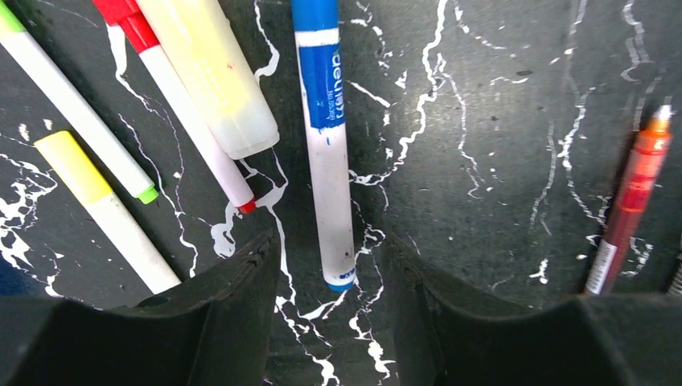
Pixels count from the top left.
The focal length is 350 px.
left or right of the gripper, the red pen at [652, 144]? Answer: Right.
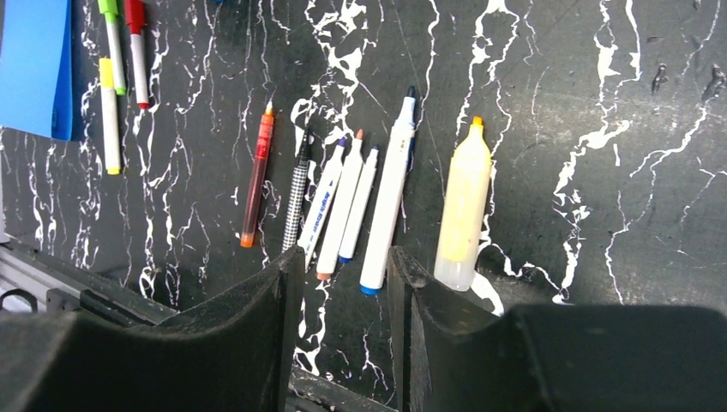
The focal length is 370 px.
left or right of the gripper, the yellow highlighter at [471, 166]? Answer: Right.
